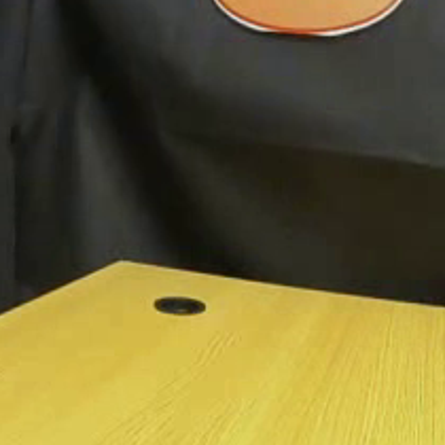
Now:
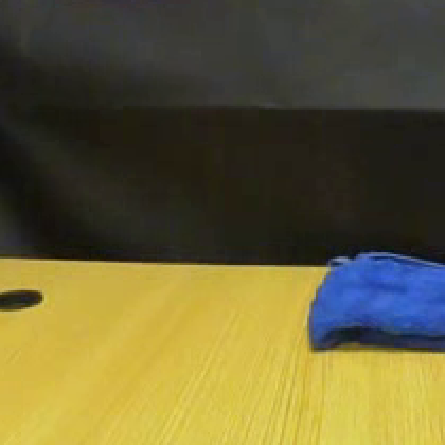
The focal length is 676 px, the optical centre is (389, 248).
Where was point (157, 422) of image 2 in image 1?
[353, 424]
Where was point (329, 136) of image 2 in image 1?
out of view
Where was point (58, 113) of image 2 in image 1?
[220, 139]
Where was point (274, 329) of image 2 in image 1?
[425, 356]
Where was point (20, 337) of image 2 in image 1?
[190, 339]
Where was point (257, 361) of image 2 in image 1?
[418, 381]
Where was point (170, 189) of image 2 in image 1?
[318, 223]
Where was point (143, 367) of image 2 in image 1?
[322, 378]
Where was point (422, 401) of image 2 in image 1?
out of view
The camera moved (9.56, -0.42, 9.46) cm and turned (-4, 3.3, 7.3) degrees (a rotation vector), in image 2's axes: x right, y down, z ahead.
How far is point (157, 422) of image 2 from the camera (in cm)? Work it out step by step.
In image 1: (353, 424)
Lens distortion: too large to triangulate
Depth ≈ 35.4 cm
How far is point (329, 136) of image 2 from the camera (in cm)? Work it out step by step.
In image 1: out of view, so can't triangulate
Depth ≈ 66.0 cm
